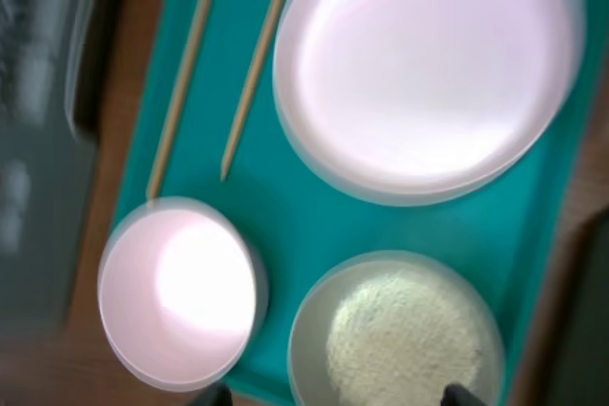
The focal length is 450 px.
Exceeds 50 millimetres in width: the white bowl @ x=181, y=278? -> Yes
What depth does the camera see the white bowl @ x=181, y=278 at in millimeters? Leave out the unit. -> 317
